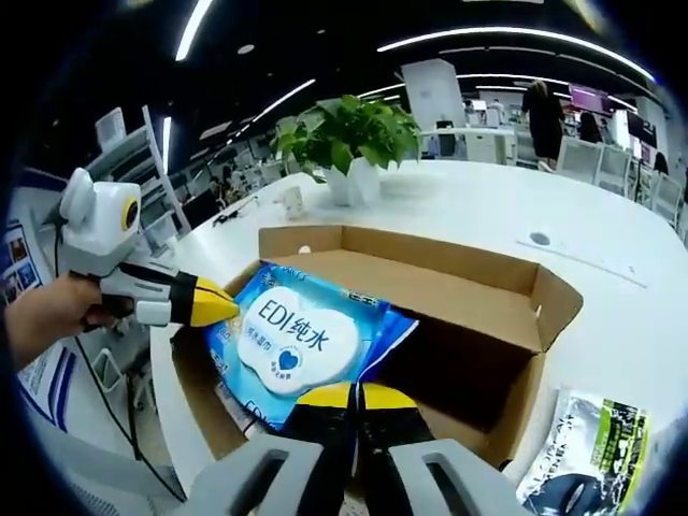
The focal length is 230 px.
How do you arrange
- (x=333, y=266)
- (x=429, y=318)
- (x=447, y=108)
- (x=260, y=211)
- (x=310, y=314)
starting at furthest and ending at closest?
(x=447, y=108), (x=260, y=211), (x=333, y=266), (x=310, y=314), (x=429, y=318)

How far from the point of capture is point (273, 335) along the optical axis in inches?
6.01

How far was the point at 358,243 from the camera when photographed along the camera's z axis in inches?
13.77

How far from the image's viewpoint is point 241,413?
16.2 cm

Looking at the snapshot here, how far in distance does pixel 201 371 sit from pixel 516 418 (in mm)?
274

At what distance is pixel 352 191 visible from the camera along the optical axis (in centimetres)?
55.8

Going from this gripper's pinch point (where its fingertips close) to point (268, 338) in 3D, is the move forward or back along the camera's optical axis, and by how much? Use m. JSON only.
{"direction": "forward", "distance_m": 0.025}

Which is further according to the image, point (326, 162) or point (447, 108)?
point (447, 108)

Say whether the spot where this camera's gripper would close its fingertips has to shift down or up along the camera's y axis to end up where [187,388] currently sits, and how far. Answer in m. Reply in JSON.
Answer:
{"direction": "down", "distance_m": 0.040}

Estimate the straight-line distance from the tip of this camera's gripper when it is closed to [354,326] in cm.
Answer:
2.9

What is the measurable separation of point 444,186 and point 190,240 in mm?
1167

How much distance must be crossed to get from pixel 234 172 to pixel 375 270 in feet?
20.073

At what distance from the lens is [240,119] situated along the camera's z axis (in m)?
4.363

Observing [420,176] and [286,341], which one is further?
[420,176]

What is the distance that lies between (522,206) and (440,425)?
480 millimetres

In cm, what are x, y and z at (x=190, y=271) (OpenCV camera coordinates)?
(-50.9, -1.3, 57.5)

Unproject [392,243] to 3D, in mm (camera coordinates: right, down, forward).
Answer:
(53, -45, 313)

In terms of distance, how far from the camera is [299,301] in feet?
0.552

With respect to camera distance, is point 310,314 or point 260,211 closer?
point 310,314

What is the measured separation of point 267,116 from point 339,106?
639.2 cm

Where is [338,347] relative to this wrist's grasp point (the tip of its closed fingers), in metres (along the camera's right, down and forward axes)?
(-0.021, -0.011, 0.007)

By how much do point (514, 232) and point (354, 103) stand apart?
419mm

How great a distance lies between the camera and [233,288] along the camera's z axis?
23.7 cm

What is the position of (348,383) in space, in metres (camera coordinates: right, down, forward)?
(-0.003, 0.054, 0.104)

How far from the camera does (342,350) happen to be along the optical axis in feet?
0.434

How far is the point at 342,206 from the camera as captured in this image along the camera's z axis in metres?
0.615

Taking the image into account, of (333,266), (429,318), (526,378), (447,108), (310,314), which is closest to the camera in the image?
(526,378)
